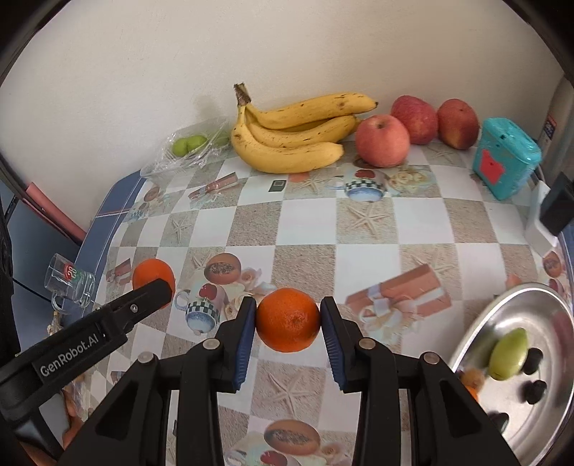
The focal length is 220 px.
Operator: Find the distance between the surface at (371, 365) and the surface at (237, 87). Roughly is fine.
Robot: 13 in.
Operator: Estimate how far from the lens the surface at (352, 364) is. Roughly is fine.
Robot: 3 in.
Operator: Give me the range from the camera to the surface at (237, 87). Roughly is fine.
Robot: 10 in.
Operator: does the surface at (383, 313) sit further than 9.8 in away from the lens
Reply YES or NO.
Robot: NO.
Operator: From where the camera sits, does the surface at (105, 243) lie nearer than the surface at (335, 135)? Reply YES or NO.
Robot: NO.
